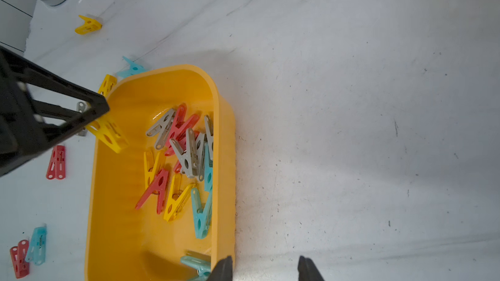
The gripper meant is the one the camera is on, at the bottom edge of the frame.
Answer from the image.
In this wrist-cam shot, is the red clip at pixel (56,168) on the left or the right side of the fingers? left
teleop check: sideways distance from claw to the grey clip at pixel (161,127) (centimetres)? 14.6 centimetres left
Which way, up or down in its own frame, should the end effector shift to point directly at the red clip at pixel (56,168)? down
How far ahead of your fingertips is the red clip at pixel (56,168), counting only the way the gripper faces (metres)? about 0.238 metres
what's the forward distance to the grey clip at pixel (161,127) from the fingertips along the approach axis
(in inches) about 8.0 inches
